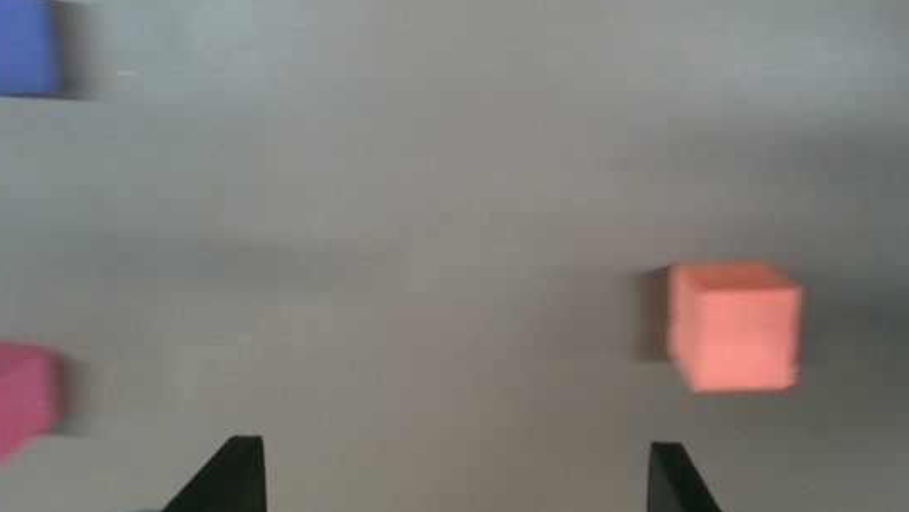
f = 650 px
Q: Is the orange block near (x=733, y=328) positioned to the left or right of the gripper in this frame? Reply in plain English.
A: From the hand's current position, the orange block near (x=733, y=328) is to the right.
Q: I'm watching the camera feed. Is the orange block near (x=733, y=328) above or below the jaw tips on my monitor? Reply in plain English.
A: The orange block near (x=733, y=328) appears above the jaw tips in the image.
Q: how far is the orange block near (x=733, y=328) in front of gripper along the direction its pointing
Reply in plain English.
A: Ignoring sideways offset, the orange block near (x=733, y=328) is ahead of the fingertips along the gripper's axis by 219 mm.
